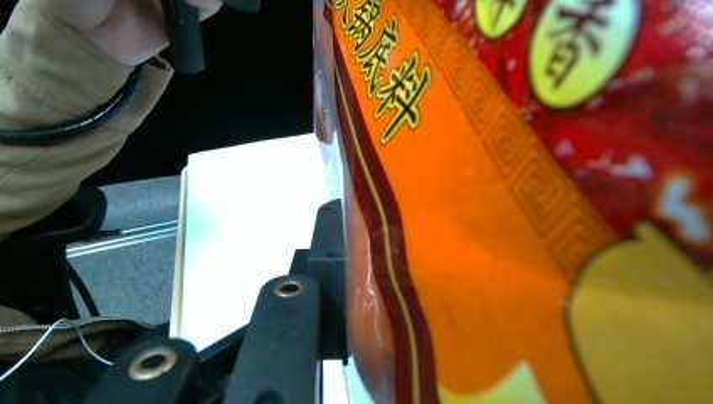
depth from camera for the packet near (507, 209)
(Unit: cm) ~5.6 centimetres
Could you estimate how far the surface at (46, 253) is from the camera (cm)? ~38.5 centimetres
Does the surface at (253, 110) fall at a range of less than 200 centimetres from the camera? yes
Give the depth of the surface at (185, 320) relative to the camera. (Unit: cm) ~32.0 centimetres
